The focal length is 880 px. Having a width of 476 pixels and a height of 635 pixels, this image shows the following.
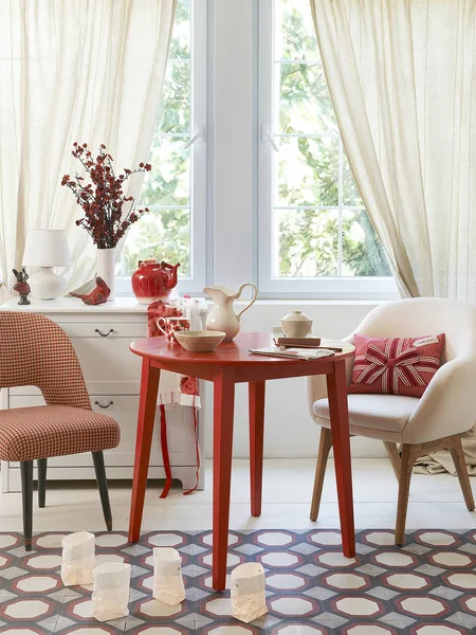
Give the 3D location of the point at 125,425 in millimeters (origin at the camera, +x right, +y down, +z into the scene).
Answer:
(-444, 428, 3461)

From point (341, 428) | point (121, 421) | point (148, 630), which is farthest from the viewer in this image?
point (121, 421)

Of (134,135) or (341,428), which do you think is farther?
(134,135)

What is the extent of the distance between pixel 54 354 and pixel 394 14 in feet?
6.72

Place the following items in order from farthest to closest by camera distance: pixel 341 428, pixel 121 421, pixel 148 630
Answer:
pixel 121 421
pixel 341 428
pixel 148 630

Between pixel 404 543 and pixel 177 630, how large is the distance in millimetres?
936

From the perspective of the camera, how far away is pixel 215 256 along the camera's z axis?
3963 mm

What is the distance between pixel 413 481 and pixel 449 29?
6.37ft

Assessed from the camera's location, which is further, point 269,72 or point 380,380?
point 269,72

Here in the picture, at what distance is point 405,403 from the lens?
3.06 metres

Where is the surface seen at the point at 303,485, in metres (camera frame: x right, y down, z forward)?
(0.26, 0.68, 3.55)

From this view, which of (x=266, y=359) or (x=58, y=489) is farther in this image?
(x=58, y=489)

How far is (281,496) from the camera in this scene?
3395mm

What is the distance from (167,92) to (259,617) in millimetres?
2447

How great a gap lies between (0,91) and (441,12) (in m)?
1.92

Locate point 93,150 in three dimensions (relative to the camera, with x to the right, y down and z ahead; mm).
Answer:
(-615, -710, 3738)

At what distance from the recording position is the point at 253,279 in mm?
4035

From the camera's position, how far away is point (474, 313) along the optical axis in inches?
129

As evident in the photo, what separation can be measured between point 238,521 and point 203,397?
57 centimetres

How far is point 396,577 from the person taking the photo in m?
2.61

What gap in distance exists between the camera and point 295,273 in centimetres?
409

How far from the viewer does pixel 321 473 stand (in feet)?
10.3

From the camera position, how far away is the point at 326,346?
282cm
